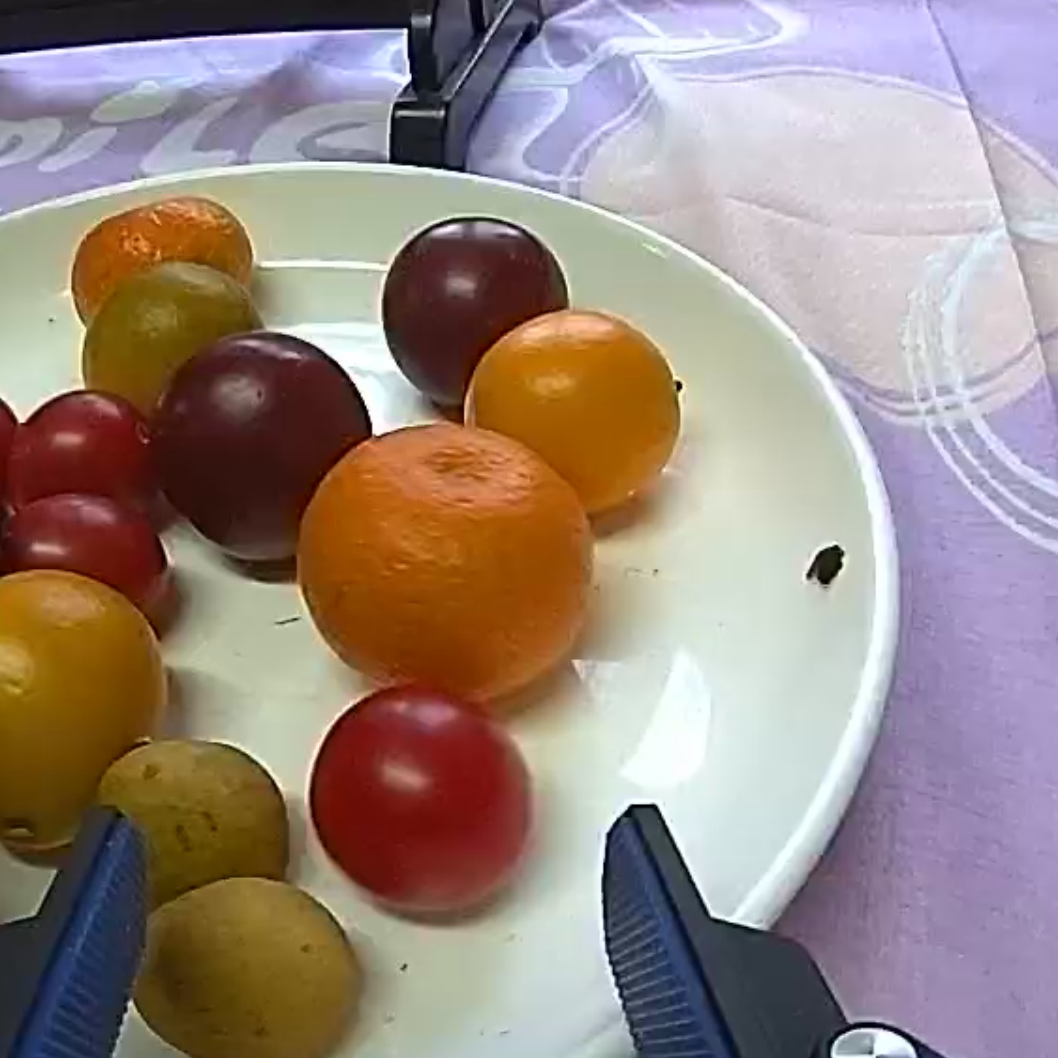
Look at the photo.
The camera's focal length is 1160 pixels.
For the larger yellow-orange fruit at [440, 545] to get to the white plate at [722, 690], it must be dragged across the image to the right.
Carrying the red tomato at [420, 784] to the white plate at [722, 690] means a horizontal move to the right in the frame.
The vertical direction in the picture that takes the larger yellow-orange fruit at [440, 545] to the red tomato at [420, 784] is down.
